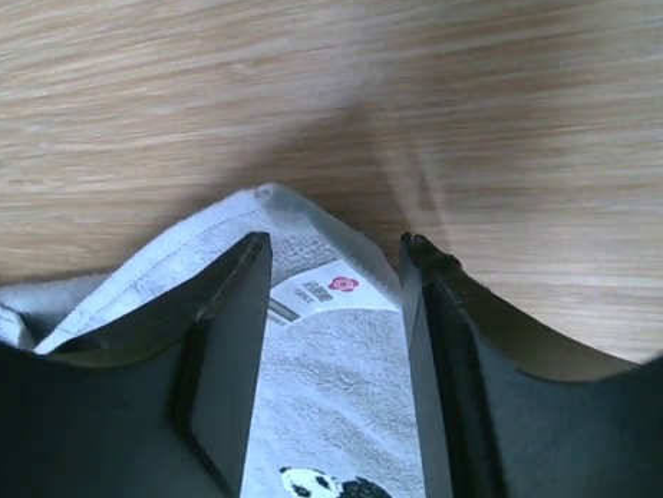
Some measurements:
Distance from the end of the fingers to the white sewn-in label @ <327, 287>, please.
2.9 centimetres
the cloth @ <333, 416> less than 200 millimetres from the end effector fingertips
Yes
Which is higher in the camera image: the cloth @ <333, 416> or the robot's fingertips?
The robot's fingertips
